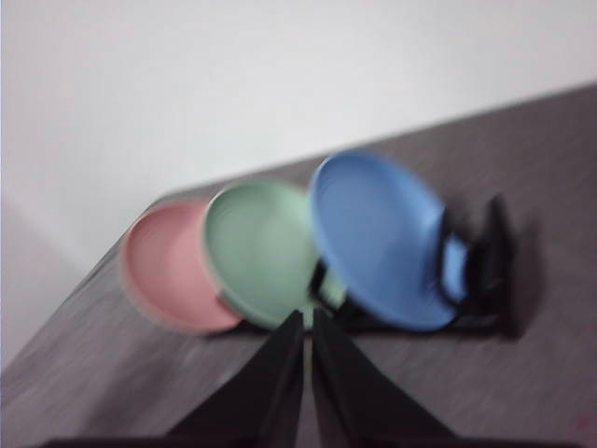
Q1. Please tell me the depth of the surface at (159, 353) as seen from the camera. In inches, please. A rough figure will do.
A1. From where the picture was taken, the surface at (159, 353) is about 24 inches away.

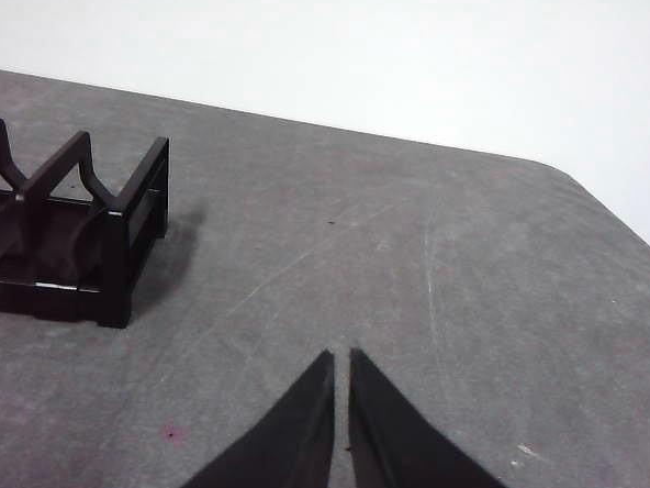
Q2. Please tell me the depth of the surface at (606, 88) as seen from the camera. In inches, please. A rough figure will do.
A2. From where the picture was taken, the surface at (606, 88) is about 27 inches away.

